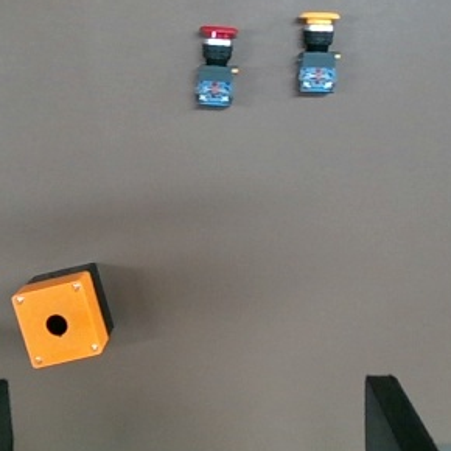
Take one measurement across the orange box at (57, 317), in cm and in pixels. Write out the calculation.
Real size ~ 8.5 cm
Edges: (20, 327), (106, 306)
Size in pixels = sqrt((106 - 20)**2 + (327 - 306)**2) = 89 px
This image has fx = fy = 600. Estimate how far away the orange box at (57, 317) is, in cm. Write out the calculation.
Distance from the camera = focal length * real size / size in pixels = 600 * 8.5 / 89 = 57.3 cm
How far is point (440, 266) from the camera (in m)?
0.632
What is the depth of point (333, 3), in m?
0.596
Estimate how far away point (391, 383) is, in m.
0.152
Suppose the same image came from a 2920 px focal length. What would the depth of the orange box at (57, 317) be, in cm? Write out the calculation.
Distance from the camera = focal length * real size / size in pixels = 2920 * 8.5 / 89 = 278.9 cm
